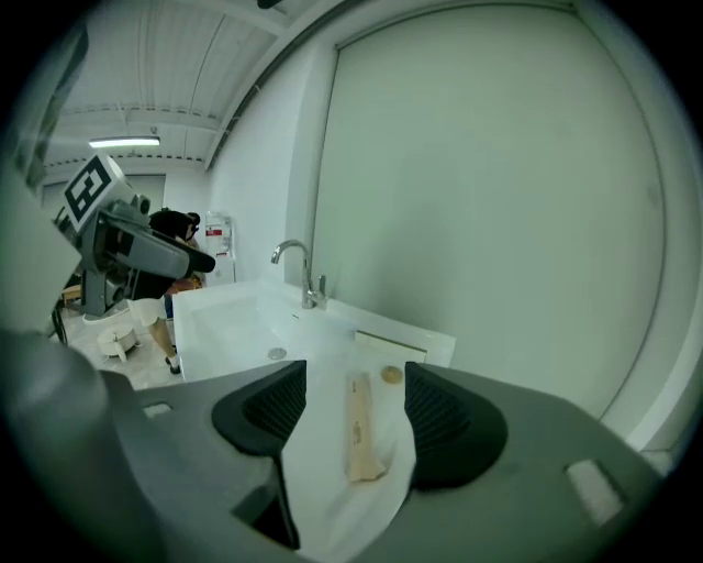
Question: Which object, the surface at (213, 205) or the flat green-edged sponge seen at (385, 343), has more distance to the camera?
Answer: the surface at (213, 205)

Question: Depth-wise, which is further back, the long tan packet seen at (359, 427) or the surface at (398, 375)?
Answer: the surface at (398, 375)

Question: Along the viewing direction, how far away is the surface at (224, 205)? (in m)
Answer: 1.571 m

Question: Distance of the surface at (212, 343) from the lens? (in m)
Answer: 0.479 m

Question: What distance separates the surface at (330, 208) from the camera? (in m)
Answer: 0.759 m

